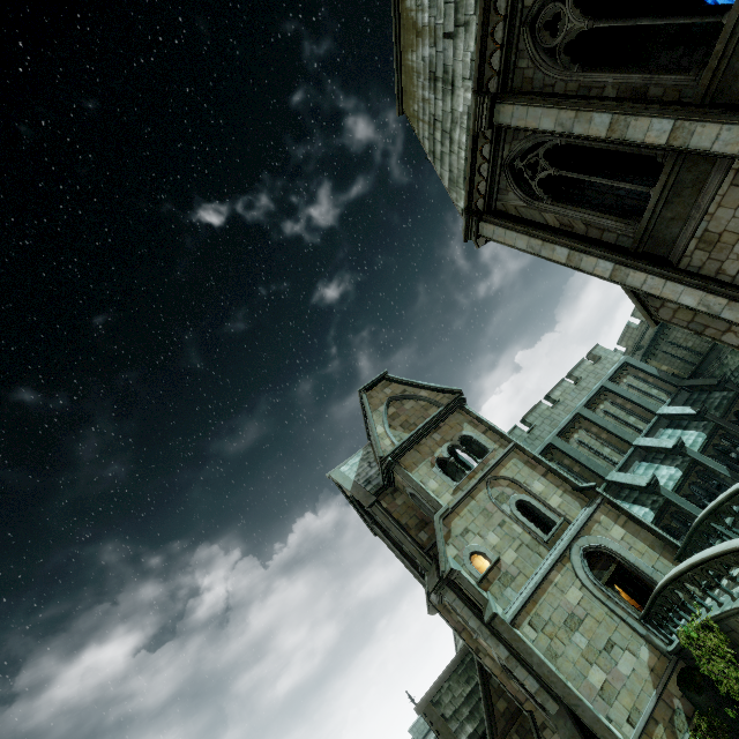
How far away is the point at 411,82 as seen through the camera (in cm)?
1476

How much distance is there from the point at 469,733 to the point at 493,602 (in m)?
11.6

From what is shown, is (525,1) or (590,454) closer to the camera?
(525,1)

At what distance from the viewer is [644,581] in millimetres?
14977

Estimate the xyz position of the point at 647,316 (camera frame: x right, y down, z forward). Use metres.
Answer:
(7.94, -1.50, 10.57)

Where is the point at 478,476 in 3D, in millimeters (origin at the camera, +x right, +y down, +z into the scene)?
(5629, 5510, 19062)

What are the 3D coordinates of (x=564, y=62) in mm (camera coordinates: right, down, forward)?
(4912, -7739, 9328)

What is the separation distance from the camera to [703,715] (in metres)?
12.0

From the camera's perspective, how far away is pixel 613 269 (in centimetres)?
1020

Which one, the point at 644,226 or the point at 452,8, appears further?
the point at 452,8

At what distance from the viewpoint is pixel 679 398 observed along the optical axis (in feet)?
78.4

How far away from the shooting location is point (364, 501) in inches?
829

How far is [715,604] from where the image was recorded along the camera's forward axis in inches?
435

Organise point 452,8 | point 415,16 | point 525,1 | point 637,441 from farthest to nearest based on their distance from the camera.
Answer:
point 637,441 > point 415,16 > point 452,8 > point 525,1

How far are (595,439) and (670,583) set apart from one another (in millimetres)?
11857

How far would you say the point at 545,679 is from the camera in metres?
13.3

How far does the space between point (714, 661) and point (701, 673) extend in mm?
904

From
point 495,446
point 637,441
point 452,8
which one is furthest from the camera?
point 637,441

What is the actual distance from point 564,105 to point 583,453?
19.0 meters

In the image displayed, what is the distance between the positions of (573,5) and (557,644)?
64.6 ft

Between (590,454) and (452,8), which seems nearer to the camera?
(452,8)

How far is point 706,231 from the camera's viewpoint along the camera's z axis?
28.3 feet

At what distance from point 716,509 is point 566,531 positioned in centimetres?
564
